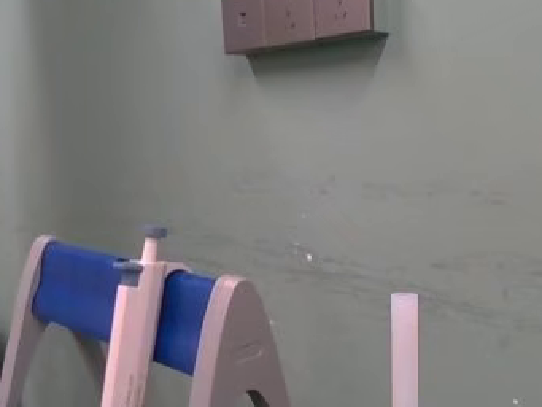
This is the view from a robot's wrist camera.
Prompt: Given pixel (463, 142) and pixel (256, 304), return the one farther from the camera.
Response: pixel (463, 142)

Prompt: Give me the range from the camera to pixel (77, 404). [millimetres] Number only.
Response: 1488

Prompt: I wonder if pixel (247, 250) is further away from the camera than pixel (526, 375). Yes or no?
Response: yes

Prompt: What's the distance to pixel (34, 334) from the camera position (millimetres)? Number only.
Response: 626

